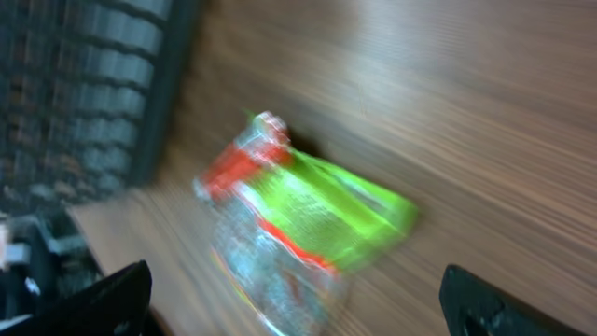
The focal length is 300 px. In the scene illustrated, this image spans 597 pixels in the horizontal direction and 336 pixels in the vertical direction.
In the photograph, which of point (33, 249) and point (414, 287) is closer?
point (414, 287)

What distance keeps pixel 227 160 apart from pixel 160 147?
12.9cm

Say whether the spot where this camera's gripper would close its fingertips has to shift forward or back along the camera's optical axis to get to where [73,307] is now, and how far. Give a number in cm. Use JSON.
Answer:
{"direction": "back", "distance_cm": 3.1}

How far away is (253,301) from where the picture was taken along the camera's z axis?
25.3 cm

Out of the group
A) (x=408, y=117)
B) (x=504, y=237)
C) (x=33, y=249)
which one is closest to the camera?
(x=504, y=237)

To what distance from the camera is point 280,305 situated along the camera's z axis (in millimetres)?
239

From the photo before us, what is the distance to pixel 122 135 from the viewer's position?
34.8cm

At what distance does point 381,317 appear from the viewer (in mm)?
213

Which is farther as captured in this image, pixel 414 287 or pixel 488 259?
pixel 414 287

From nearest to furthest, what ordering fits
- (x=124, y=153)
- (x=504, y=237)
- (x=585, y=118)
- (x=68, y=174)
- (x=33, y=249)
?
(x=585, y=118) < (x=504, y=237) < (x=68, y=174) < (x=124, y=153) < (x=33, y=249)

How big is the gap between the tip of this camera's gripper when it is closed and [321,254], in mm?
129

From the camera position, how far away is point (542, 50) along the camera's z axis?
156 mm

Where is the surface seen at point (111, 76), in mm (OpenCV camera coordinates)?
(-185, -92, 302)

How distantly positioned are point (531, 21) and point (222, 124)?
253 mm

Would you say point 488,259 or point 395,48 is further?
point 395,48

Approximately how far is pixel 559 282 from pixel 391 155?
110 mm

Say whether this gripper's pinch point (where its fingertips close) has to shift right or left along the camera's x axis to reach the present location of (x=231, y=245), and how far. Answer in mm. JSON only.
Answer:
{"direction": "left", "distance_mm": 56}

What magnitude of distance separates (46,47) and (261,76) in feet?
0.59

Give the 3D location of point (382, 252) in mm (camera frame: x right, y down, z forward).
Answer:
(61, 60, 211)

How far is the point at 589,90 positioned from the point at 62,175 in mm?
430

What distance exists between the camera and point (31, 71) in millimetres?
250

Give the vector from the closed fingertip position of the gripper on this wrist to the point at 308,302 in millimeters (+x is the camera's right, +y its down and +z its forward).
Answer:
(10, 69, 136)

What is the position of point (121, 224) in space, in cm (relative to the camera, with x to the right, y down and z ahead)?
(-26.8, 8.8, 46.3)

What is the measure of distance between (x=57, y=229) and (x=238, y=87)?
2.31 m

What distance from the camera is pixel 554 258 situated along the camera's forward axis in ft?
0.51

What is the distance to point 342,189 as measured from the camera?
20.7cm

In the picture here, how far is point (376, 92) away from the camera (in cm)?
21.1
